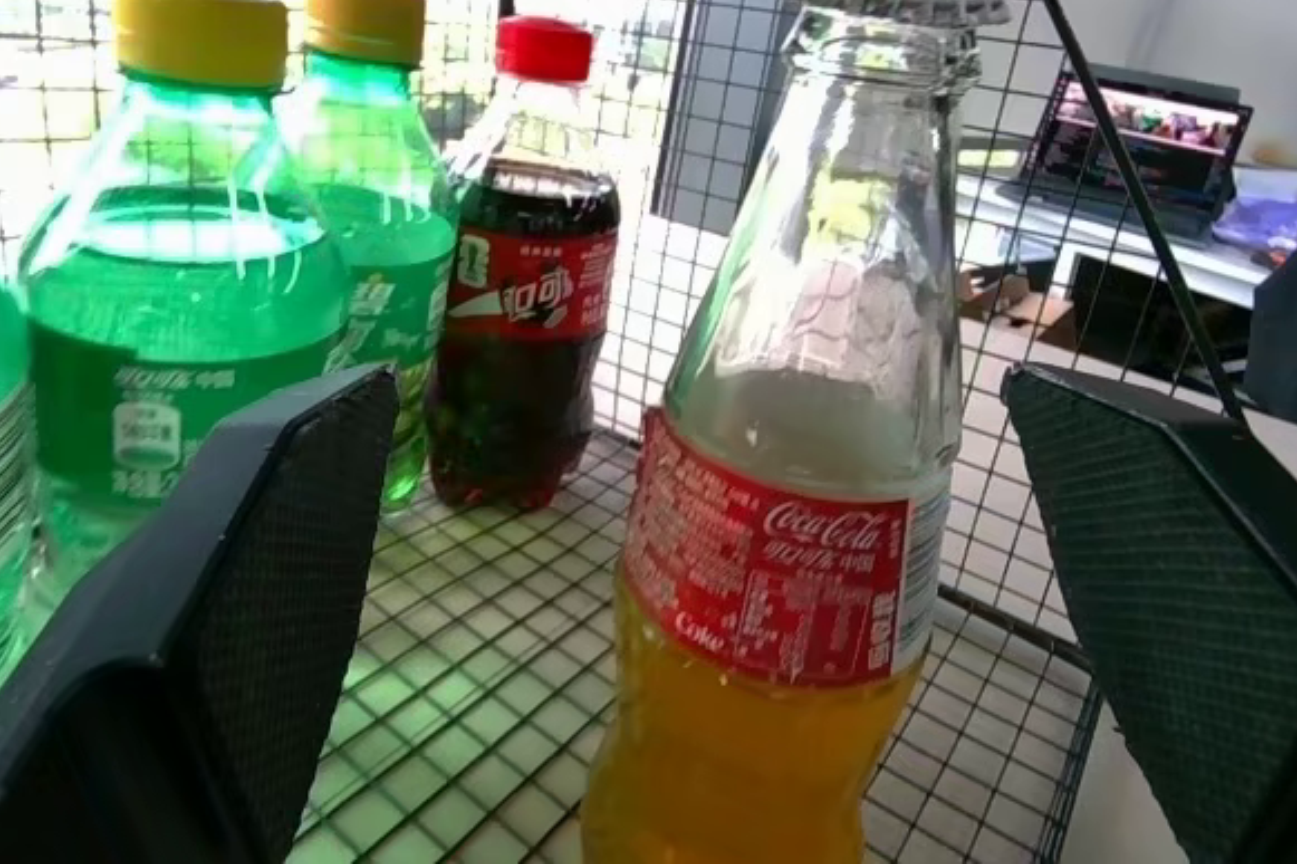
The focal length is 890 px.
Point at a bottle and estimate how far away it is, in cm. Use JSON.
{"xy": [798, 461], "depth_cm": 14.1}
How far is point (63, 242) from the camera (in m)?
0.165
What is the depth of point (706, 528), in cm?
14.7
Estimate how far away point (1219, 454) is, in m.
0.073
